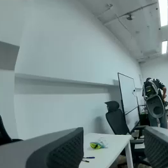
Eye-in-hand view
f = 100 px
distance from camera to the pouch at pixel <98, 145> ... 78.4 cm
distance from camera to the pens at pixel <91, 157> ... 65.2 cm
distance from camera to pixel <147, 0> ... 132.7 cm
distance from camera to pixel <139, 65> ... 466.7 cm
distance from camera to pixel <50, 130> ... 101.8 cm
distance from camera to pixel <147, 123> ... 247.3 cm
